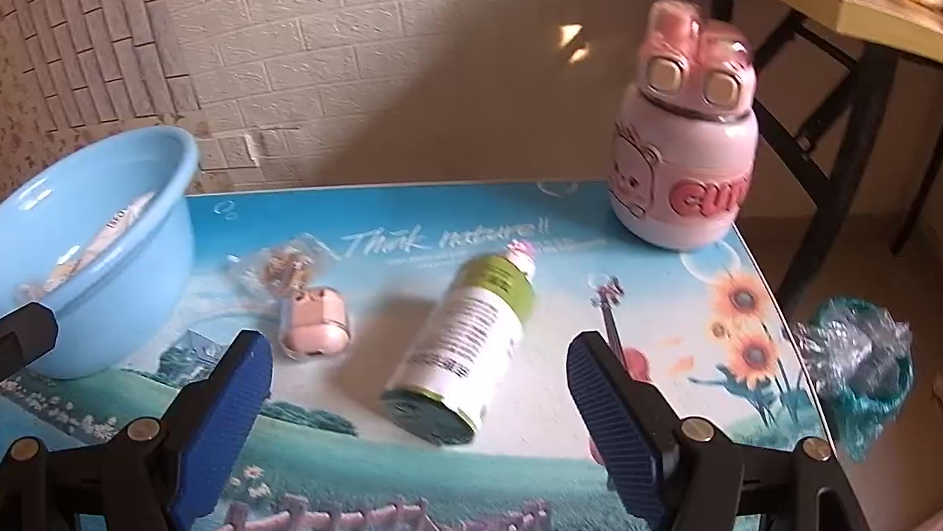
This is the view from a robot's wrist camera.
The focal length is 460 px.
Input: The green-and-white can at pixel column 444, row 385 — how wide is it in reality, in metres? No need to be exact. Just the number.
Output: 0.04
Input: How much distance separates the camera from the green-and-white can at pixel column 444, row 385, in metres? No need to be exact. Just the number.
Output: 0.18
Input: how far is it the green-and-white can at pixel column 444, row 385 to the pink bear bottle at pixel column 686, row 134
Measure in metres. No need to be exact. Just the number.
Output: 0.20
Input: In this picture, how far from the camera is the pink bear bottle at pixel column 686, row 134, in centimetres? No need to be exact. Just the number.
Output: 24
